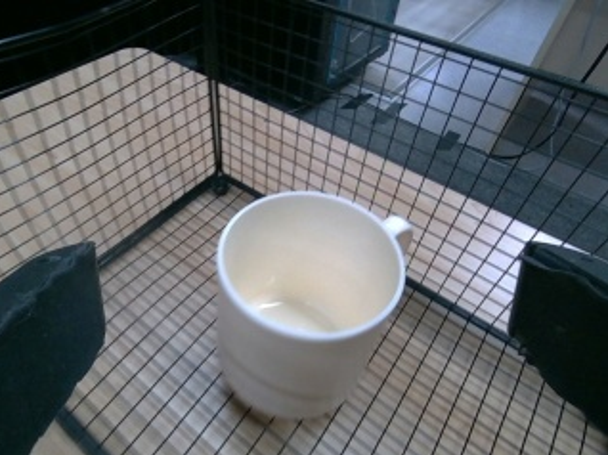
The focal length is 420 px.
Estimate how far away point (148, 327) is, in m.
0.264
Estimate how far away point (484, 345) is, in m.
0.263
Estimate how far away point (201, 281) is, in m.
0.289
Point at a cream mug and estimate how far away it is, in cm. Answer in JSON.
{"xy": [308, 295], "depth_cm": 25.9}
